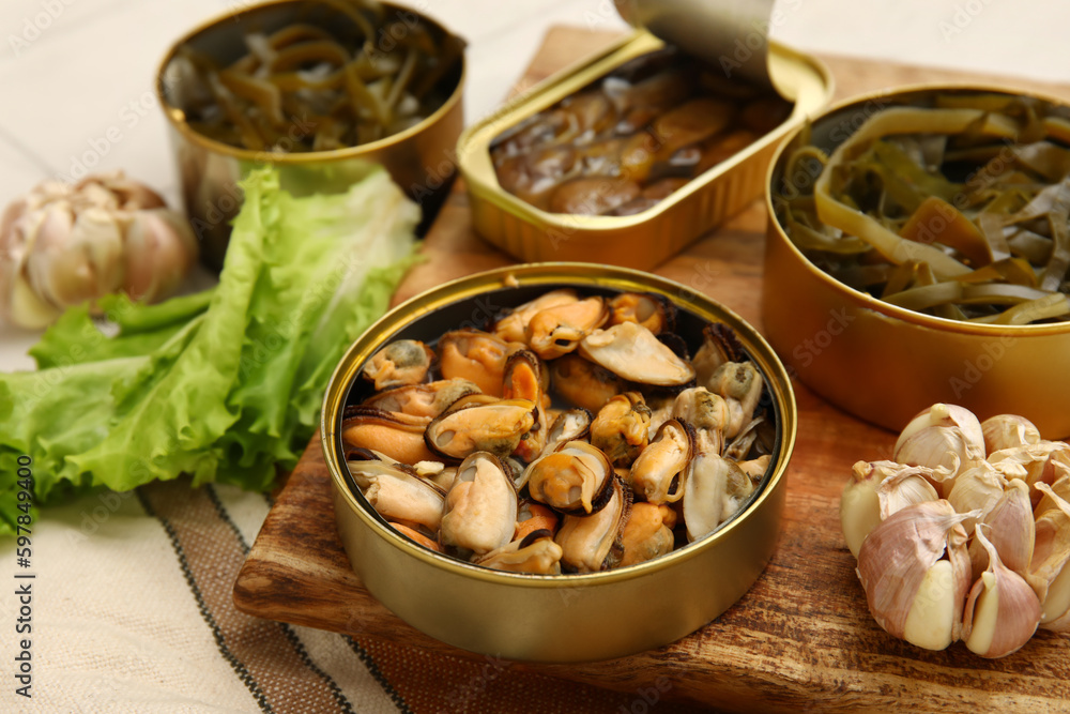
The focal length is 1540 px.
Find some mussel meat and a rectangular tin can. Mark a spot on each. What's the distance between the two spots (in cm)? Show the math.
Mussel meat: at (480, 428), depth ≈ 33.2 cm
Rectangular tin can: at (650, 223), depth ≈ 40.6 cm
Offset in the image plane ≈ 6.6 cm
Depth offset = 40.6 − 33.2 = 7.4 cm
Straight-line distance = √(offset in the image plane² + depth offset²) = √(6.6² + 7.4²) = 9.9 cm
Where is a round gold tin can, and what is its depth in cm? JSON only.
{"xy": [555, 596], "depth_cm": 30.8}
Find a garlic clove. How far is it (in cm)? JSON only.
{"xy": [912, 567], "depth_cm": 31.1}
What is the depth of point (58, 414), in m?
0.385
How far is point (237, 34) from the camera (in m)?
0.482
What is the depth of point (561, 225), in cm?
40.1
